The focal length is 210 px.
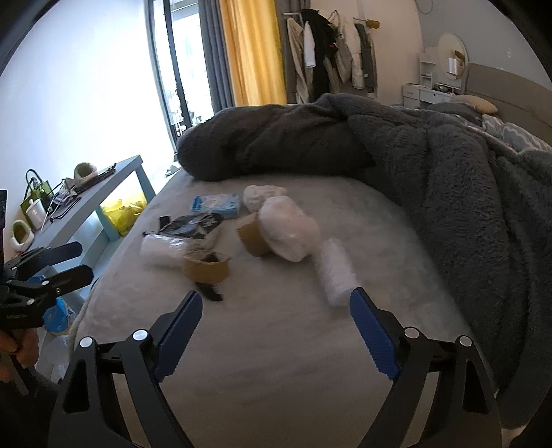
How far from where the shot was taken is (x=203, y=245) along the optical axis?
0.773ft

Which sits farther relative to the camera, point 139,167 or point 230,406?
point 139,167

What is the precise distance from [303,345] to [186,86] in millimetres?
2565

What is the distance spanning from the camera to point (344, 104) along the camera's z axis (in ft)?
1.073

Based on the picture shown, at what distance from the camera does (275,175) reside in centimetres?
40.8

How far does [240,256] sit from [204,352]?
0.114m

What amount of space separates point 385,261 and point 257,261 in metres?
0.139

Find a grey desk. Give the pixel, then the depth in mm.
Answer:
(100, 196), 552 mm

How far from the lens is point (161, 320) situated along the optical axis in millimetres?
79

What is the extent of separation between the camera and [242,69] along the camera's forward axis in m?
1.441

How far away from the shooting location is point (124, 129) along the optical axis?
1.258 meters

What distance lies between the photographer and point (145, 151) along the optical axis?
63.62 inches

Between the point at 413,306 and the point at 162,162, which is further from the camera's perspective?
the point at 162,162

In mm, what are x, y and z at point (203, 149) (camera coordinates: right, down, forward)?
(-136, -156, 358)

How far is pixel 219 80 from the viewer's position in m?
1.493

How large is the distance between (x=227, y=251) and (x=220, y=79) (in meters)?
1.925

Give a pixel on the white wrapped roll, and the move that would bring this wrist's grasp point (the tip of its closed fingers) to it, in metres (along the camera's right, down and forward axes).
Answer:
(335, 272), offset (0.049, -0.003, 0.044)

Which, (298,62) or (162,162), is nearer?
(298,62)

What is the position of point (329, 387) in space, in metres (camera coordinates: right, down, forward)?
(0.038, 0.108, 0.116)
